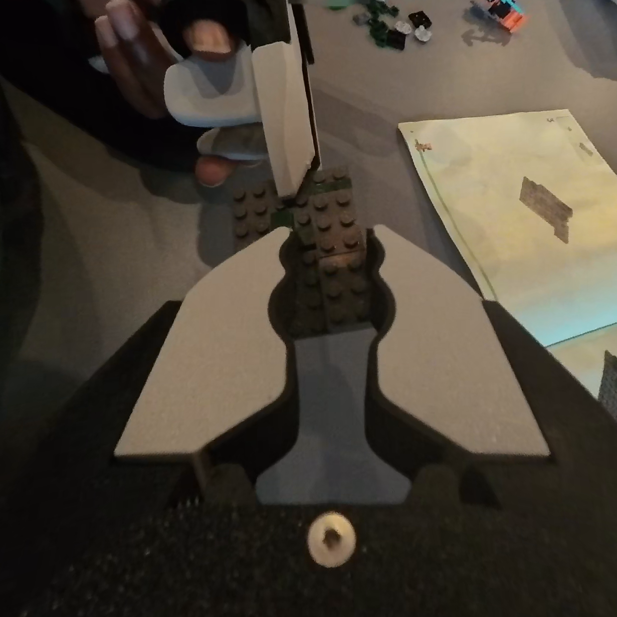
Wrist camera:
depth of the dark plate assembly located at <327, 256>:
13.9 cm
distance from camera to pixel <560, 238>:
27.6 cm
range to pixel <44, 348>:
22.1 cm
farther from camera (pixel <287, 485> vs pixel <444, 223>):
Pixel <444, 223>
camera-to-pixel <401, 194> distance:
28.1 cm
